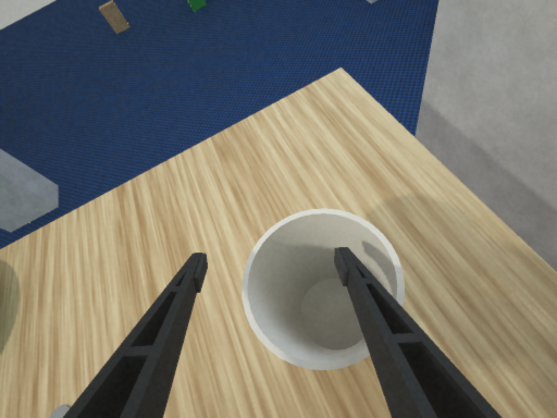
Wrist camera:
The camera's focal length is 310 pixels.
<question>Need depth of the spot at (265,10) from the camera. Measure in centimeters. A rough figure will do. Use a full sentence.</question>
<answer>The depth of the spot at (265,10) is 208cm.</answer>
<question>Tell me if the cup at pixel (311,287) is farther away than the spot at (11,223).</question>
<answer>nope</answer>
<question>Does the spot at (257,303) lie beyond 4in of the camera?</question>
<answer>yep</answer>
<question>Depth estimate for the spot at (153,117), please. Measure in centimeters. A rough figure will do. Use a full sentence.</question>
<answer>The distance from the camera to the spot at (153,117) is 182cm.</answer>
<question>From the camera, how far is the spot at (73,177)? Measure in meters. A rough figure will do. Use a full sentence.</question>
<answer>The spot at (73,177) sits 1.73m from the camera.</answer>
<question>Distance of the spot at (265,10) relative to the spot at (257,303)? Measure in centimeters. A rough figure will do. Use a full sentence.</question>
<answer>The segment joining the spot at (257,303) and the spot at (265,10) has a length of 239cm.</answer>
